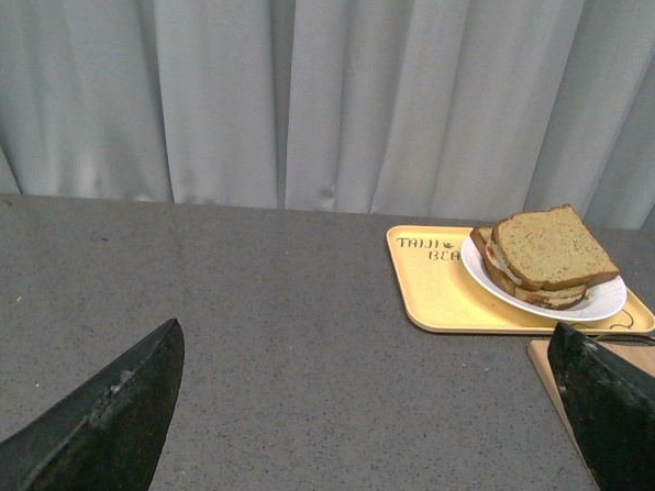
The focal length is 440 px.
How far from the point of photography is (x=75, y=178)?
72.1cm

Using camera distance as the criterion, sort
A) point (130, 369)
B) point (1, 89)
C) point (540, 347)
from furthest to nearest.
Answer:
point (1, 89)
point (540, 347)
point (130, 369)

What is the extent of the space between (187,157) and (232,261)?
0.205 meters

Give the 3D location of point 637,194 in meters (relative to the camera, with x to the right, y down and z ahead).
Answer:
(0.520, -0.084, 0.737)

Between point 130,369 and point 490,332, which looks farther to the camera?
point 490,332

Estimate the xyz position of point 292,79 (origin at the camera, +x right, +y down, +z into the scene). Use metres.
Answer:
(-0.048, -0.231, 0.614)

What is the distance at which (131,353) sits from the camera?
83mm

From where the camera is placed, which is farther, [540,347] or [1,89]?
[1,89]

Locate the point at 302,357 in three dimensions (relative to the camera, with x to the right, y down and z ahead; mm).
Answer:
(-26, 119, 462)

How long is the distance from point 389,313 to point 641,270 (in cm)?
41.4

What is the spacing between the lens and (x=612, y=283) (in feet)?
1.812

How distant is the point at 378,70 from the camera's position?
620 millimetres

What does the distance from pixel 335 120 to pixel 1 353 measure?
505 mm

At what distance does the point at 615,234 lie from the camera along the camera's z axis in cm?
75.0

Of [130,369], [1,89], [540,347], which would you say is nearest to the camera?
[130,369]

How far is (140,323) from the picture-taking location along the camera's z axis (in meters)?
0.489

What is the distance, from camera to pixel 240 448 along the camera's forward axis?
0.368m

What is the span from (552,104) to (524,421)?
45.8 cm

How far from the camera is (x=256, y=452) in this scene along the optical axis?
0.366 meters

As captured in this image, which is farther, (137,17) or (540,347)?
(137,17)

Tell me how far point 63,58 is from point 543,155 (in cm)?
73.7

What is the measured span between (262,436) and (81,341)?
9.09 inches

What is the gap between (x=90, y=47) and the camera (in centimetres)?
58.8
